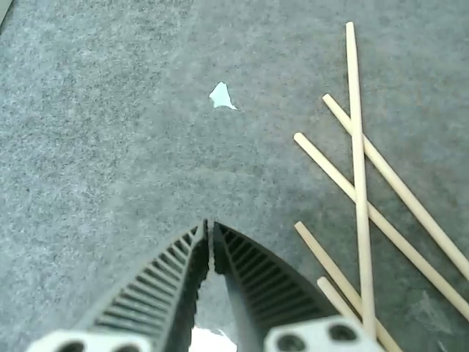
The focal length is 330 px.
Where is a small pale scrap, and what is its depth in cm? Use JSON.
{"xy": [220, 96], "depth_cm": 19.5}
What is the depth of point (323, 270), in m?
0.162
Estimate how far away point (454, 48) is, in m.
0.180
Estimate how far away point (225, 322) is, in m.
0.163
